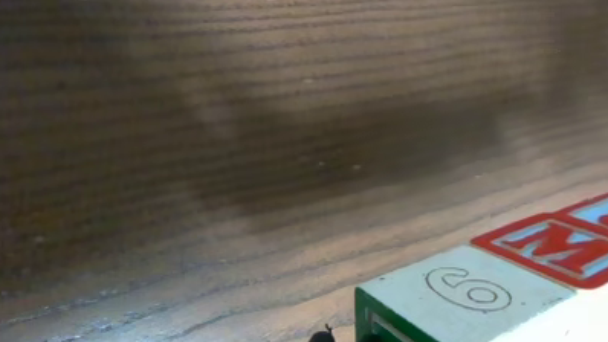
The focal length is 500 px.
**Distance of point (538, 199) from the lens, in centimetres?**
21.5 centimetres

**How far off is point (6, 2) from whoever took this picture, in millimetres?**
118 millimetres

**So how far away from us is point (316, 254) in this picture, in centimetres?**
15.8 centimetres

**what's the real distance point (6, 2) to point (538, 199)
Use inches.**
8.0 inches

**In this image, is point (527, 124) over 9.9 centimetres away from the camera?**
Yes

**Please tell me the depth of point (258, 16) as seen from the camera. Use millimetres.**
149 millimetres

